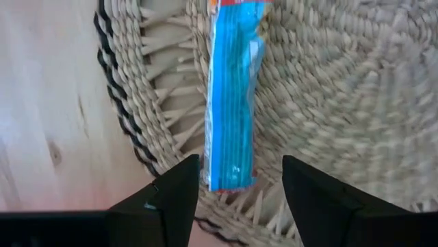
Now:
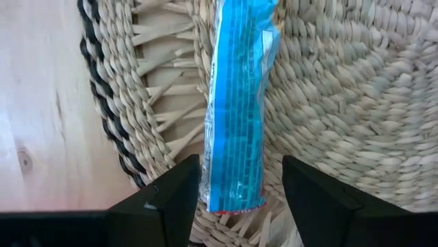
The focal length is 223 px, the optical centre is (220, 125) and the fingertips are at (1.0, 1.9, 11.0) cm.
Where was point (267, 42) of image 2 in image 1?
[253, 51]
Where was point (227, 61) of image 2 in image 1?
[221, 69]
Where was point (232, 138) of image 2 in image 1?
[227, 131]
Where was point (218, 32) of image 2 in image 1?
[213, 44]
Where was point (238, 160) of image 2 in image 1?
[232, 148]
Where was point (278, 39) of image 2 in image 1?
[264, 47]
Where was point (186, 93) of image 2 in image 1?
[188, 93]
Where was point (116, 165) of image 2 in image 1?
[132, 156]
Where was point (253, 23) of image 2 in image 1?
[242, 36]
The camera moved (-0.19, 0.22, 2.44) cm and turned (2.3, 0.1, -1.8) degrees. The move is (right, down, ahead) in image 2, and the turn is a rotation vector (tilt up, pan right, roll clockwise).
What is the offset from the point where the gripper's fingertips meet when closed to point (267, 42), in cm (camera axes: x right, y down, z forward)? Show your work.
Match in image 1: (253, 51)
Lens distortion: small
Without the rotation = (253, 51) rotated by (-2.3, -0.1, 1.8) degrees = (254, 62)
Disparity in y = 62 - 42 = 20 px
Pixels from centre = 62 - 125 = -63 px
Depth = (focal length * move down - pixels from centre * move ahead) / disparity = (223 * 0.22 - (-63) * 2.44) / 20 = (49.06 - (-153.72)) / 20 = 202.78 / 20 = 10.1 cm
Right of the camera = (x - centre x) * depth / focal length = (267 - 220) * 10.1 / 223 = 2.1 cm
Down from the camera = (y - centre y) * depth / focal length = (42 - 125) * 10.1 / 223 = -3.8 cm
Offset = (right, down, depth) - fingertips = (2.1, -3.8, 10.1) - (1.0, 1.9, 11.0) = (1.1, -5.7, -0.9) cm
Between the fingers? no
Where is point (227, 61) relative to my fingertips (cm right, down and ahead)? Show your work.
Match in image 1: (221, 69)
Lens distortion: small
Without the rotation = (221, 69) rotated by (-2.3, -0.1, 1.8) degrees = (222, 78)
Disparity in y = 78 - 61 = 17 px
Pixels from centre = 78 - 125 = -47 px
Depth = (focal length * move down - pixels from centre * move ahead) / disparity = (223 * 0.22 - (-47) * 2.44) / 17 = (49.06 - (-114.68)) / 17 = 163.74 / 17 = 9.6 cm
Right of the camera = (x - centre x) * depth / focal length = (227 - 220) * 9.6 / 223 = 0.3 cm
Down from the camera = (y - centre y) * depth / focal length = (61 - 125) * 9.6 / 223 = -2.8 cm
Offset = (right, down, depth) - fingertips = (0.3, -2.8, 9.6) - (1.0, 1.9, 11.0) = (-0.7, -4.7, -1.4) cm
Between the fingers? no
